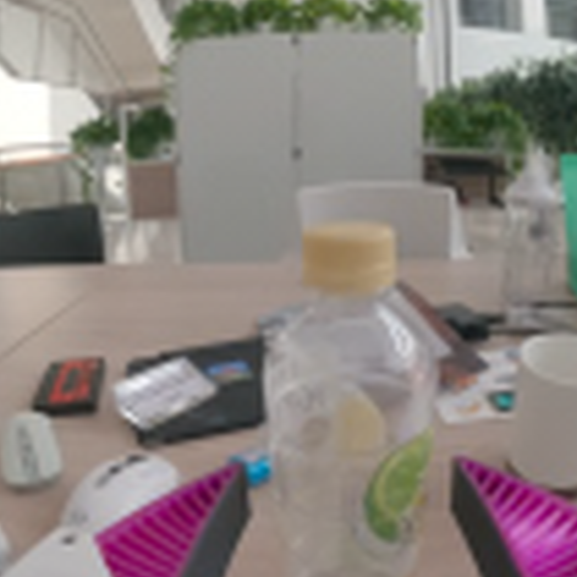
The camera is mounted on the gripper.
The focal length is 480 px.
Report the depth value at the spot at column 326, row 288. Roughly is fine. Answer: Approximately 14 centimeters
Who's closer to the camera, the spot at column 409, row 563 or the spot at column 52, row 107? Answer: The spot at column 409, row 563
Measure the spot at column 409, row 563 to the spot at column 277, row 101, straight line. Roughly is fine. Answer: Approximately 293 centimeters
